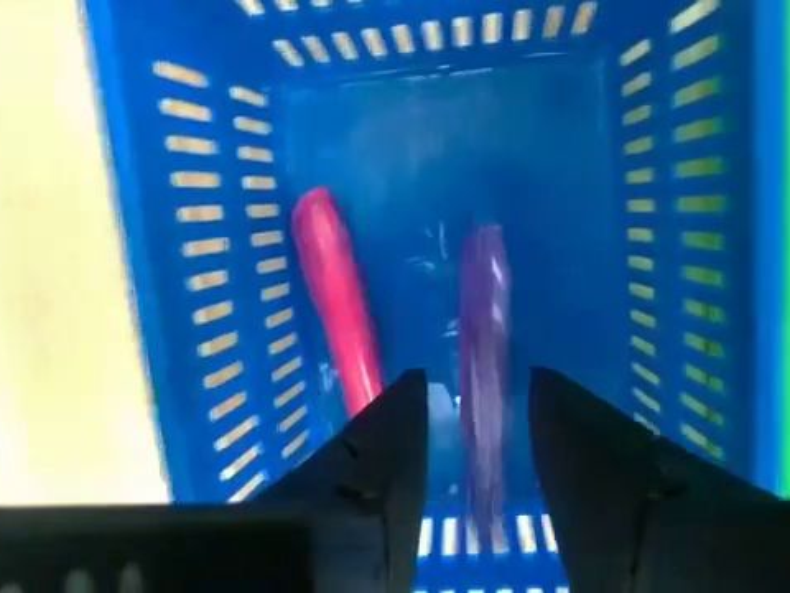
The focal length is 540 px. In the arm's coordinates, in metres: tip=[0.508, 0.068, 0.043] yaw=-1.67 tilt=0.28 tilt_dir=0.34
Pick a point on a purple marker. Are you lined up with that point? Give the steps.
Purple marker: pixel (484, 313)
Where the gripper would land: (485, 353)
Gap right in the picture ≈ 0.000 m
Gap up in the picture ≈ 0.011 m
Picture right, in the arm's axes = (cos(yaw), sin(yaw)) = (cos(-1.67), sin(-1.67)) = (-0.099, -0.995)
Picture up, in the arm's axes = (-sin(yaw), cos(yaw)) = (0.995, -0.099)
Move = gap right * picture right + gap up * picture up = 0.000 * (-0.099, -0.995) + 0.011 * (0.995, -0.099) = (0.011, -0.001) m
Goal = tip + move = (0.508, 0.068) + (0.011, -0.001) = (0.519, 0.067) m
Length of the move = sqrt(0.011^2 + (-0.001)^2) = 0.011 m
Lined up (within 0.02 m)? 0.011 < 0.02, so yes
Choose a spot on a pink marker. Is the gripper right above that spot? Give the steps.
Pink marker: pixel (336, 313)
Where the gripper would land: (485, 353)
Gap right in the picture ≈ -0.039 m
Gap up in the picture ≈ 0.010 m
Picture right, in the arm's axes = (cos(yaw), sin(yaw)) = (cos(-1.67), sin(-1.67)) = (-0.099, -0.995)
Picture up, in the arm's axes = (-sin(yaw), cos(yaw)) = (0.995, -0.099)
Move = gap right * picture right + gap up * picture up = -0.039 * (-0.099, -0.995) + 0.010 * (0.995, -0.099) = (0.014, 0.038) m
Goal = tip + move = (0.508, 0.068) + (0.014, 0.038) = (0.522, 0.106) m
Length of the move = sqrt(0.014^2 + 0.038^2) = 0.040 m
Lined up (within 0.02 m)? 0.040 >= 0.02, so no
